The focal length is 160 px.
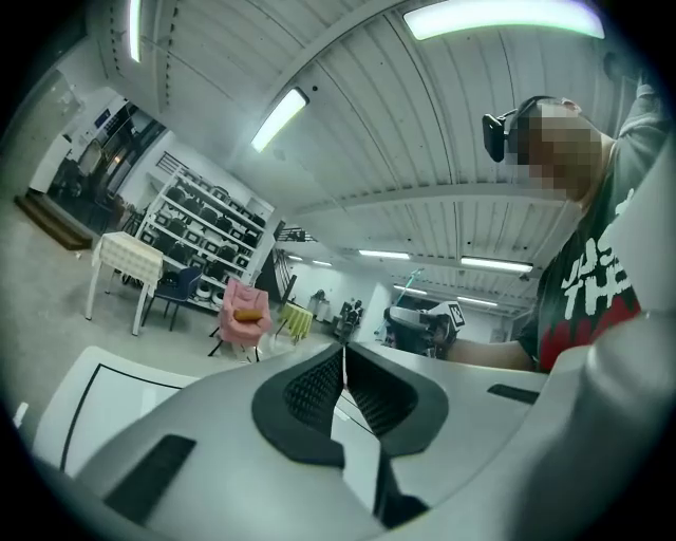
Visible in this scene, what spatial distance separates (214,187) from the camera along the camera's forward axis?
2186 mm

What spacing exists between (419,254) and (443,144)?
2.704 m

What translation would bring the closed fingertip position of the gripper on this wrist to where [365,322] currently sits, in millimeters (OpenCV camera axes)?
(812, 1659, 4660)

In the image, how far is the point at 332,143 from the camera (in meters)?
1.756

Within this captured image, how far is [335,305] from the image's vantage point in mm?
5355

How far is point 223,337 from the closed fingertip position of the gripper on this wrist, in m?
2.049

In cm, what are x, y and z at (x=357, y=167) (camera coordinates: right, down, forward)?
(25.1, -140.7, 201.4)

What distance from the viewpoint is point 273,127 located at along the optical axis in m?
1.339

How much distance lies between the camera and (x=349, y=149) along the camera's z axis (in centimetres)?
177.2

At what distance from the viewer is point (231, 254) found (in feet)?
8.390

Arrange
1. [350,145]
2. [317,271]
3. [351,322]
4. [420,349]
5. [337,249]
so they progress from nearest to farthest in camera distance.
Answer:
[420,349] → [350,145] → [351,322] → [337,249] → [317,271]

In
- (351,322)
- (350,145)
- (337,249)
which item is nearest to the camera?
(350,145)

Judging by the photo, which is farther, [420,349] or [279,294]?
[279,294]

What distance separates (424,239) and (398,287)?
238.9cm

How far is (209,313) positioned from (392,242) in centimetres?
406.1

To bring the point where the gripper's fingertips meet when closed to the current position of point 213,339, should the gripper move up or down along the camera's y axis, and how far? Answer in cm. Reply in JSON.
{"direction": "down", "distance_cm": 90.9}

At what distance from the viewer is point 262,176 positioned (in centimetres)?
290.6

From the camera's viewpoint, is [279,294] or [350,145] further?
[279,294]

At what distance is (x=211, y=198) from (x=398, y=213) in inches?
126.32

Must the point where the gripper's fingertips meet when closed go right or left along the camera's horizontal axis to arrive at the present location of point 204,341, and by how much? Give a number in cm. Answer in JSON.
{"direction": "left", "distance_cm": 168.4}

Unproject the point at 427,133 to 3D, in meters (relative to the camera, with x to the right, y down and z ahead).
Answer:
(0.881, -1.351, 1.200)

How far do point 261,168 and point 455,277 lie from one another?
541.7 cm

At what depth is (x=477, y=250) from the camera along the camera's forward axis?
8.181 ft

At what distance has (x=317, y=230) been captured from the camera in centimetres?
446.3

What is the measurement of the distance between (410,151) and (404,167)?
248mm

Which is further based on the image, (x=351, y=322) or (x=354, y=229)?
(x=351, y=322)

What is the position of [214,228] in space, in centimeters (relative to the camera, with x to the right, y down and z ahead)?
(-209.4, -65.7, 224.7)
